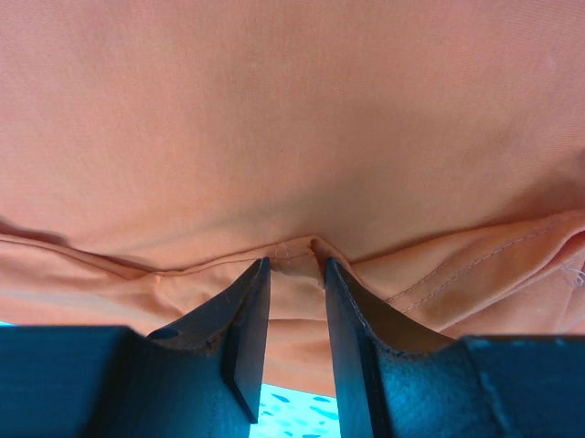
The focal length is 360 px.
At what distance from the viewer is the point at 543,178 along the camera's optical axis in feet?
0.376

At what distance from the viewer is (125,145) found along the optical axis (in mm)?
130

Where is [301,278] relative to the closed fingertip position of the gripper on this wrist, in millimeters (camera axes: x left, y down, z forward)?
(-2, 5, 1)

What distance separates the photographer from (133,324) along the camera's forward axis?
0.191 m

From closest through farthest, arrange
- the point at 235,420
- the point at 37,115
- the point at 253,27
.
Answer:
the point at 235,420 < the point at 253,27 < the point at 37,115

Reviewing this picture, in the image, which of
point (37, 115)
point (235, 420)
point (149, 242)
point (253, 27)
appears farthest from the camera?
point (149, 242)

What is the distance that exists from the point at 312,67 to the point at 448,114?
0.042 metres

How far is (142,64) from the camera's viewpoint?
108mm

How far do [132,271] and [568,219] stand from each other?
18.0 centimetres

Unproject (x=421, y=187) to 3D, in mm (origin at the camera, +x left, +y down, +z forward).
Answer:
(-42, -13, 123)

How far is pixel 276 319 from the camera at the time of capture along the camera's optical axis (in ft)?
0.579

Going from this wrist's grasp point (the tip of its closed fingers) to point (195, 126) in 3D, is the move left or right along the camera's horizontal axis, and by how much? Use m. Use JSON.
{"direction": "left", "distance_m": 0.034}

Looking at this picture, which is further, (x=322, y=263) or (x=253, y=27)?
(x=322, y=263)

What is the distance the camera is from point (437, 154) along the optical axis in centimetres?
11.4

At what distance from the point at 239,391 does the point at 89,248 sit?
0.128 meters

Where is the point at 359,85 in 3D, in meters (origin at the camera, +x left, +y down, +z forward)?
(-0.017, -0.040, 0.104)

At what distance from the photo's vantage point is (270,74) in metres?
0.105

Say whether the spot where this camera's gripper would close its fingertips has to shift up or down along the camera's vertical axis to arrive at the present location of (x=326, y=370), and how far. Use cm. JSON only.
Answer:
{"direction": "down", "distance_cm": 6.6}

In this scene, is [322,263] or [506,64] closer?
[506,64]

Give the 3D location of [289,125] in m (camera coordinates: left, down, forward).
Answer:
(0.003, -0.032, 0.115)

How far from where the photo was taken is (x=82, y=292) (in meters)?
0.171

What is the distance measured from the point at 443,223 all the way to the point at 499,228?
0.019m

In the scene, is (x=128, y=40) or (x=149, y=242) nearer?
(x=128, y=40)

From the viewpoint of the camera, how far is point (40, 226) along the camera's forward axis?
16.6 cm

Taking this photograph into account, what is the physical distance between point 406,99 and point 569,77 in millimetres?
42

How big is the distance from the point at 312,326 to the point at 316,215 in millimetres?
67

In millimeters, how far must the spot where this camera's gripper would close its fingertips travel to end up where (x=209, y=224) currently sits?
41
